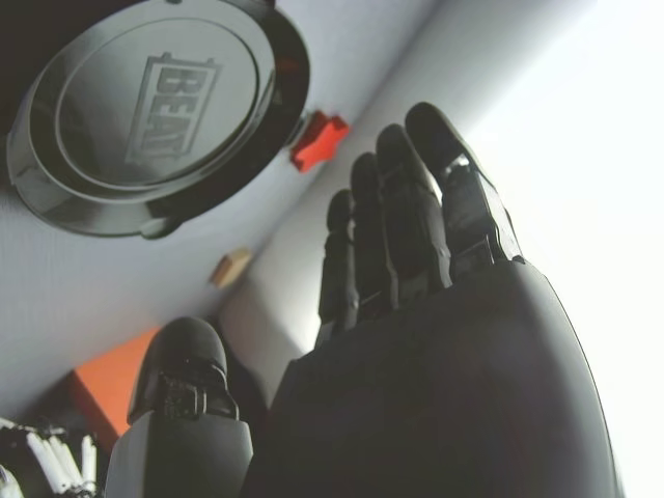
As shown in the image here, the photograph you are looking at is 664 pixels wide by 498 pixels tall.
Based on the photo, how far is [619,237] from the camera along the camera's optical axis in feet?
1.087

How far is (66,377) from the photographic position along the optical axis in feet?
1.287

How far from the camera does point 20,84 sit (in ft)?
0.381

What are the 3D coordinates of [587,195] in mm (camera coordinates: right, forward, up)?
(224, 328, 67)

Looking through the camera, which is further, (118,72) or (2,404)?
(2,404)

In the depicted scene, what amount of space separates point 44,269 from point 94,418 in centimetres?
27.7

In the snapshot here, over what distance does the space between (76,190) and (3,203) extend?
0.031 meters

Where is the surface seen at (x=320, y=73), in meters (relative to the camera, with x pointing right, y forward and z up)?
(-0.025, 0.247, 0.139)

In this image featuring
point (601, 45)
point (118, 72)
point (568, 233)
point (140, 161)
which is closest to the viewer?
point (118, 72)

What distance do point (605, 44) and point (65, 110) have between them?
37.0 cm

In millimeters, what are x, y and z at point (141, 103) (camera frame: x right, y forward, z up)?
(-105, 166, 79)

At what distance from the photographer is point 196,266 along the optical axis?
1.243 ft

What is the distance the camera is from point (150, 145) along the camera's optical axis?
7.60 inches

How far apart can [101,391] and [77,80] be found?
0.382 m

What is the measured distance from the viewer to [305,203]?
43.0cm

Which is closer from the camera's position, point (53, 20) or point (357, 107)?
point (53, 20)

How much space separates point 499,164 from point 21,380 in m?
0.513

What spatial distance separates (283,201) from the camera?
39.6 centimetres

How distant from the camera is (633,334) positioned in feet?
1.188

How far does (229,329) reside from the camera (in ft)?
1.972

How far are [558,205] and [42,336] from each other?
48.8cm

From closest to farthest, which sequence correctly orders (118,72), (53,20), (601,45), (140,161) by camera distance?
(53,20) < (118,72) < (140,161) < (601,45)

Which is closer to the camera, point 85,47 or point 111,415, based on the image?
point 85,47
